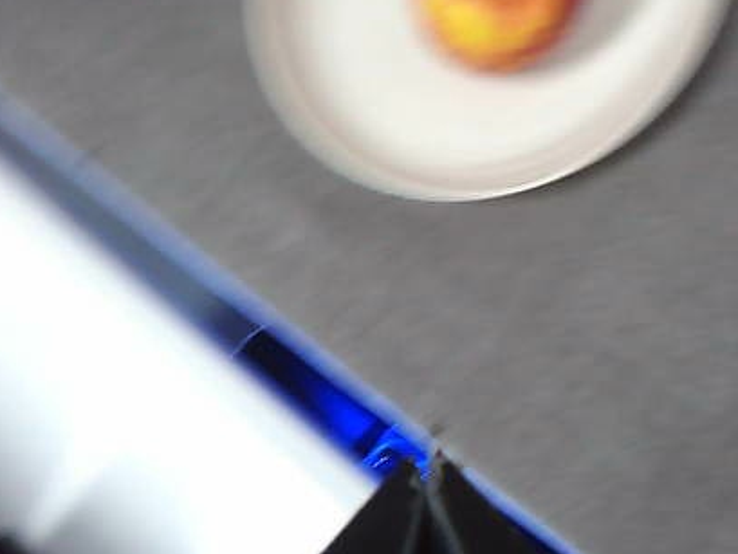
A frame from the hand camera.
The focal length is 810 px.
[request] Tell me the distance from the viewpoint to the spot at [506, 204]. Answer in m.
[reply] About 0.358 meters
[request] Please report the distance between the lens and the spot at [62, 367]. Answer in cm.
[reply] About 41.3 centimeters
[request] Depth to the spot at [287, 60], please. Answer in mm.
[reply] About 396 millimeters
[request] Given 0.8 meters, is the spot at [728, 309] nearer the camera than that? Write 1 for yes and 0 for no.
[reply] 1
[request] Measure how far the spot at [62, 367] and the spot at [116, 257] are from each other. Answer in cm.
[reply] About 6.1 centimeters
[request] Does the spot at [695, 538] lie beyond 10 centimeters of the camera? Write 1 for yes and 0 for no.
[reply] 1
